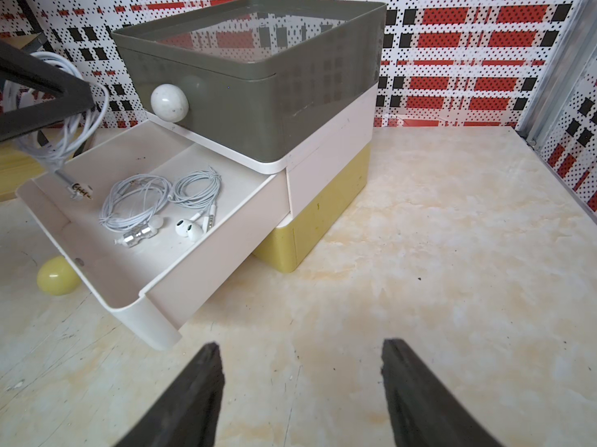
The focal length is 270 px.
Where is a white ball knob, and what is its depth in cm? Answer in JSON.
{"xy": [168, 98], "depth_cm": 22.3}
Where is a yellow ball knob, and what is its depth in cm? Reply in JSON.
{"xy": [57, 278], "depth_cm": 20.6}
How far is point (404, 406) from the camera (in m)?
0.07
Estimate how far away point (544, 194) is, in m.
0.39
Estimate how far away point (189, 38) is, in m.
0.30
